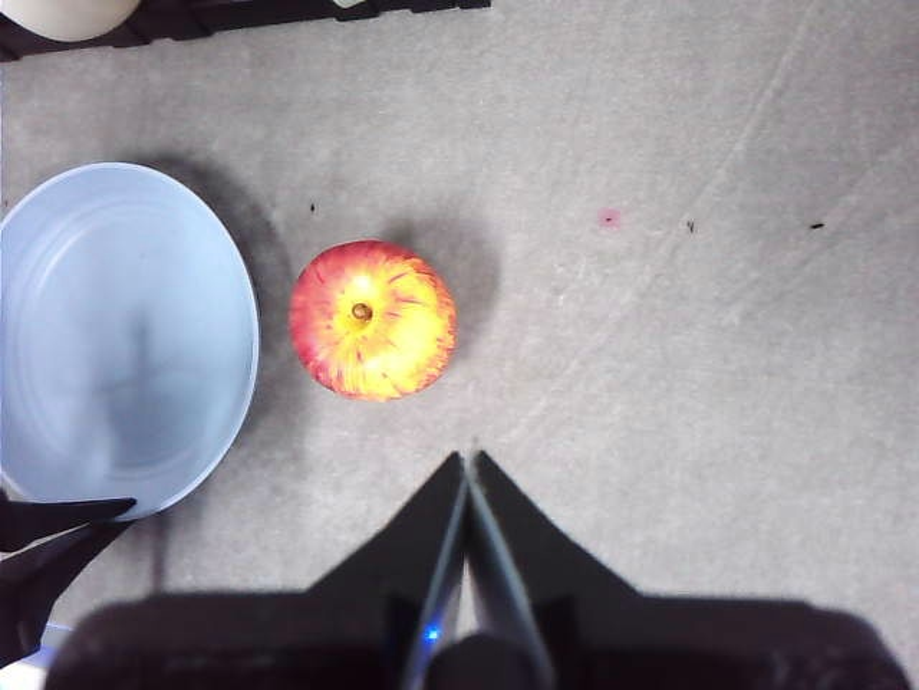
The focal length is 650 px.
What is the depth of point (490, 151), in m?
0.336
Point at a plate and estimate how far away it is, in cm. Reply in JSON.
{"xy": [117, 337], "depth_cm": 39.6}
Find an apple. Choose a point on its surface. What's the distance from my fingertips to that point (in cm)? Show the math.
Where the fingertips would meet: pixel (470, 468), depth: about 13.4 cm
Apple: pixel (374, 319), depth: about 28.4 cm
Forward = object depth - fingertip depth = 28.4 - 13.4 = 15.0 cm
Right of the fingertips: about -4.2 cm
Down from the fingertips: about -3.6 cm
Total distance = sqrt(forward^2 + right^2 + down^2) = sqrt(15.0^2 + (-4.2)^2 + (-3.6)^2) = 16.0 cm
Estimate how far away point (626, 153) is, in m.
0.318
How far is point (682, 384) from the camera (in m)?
0.308
